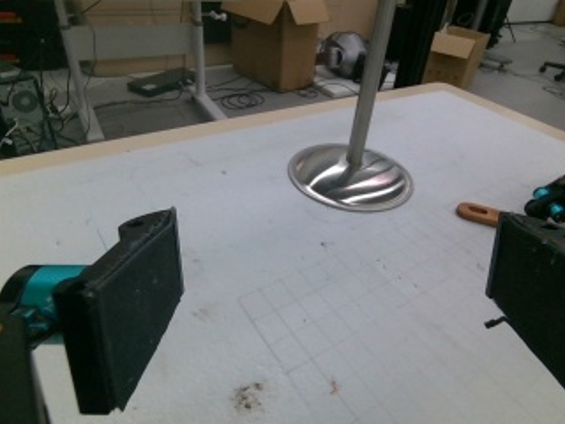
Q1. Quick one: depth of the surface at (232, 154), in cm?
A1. approximately 48.0 cm

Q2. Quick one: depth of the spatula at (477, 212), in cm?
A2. approximately 40.9 cm

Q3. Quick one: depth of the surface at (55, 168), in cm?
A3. approximately 43.0 cm

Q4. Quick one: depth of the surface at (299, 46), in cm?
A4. approximately 228.7 cm

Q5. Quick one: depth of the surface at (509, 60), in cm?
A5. approximately 335.6 cm

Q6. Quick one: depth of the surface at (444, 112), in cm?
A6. approximately 65.2 cm

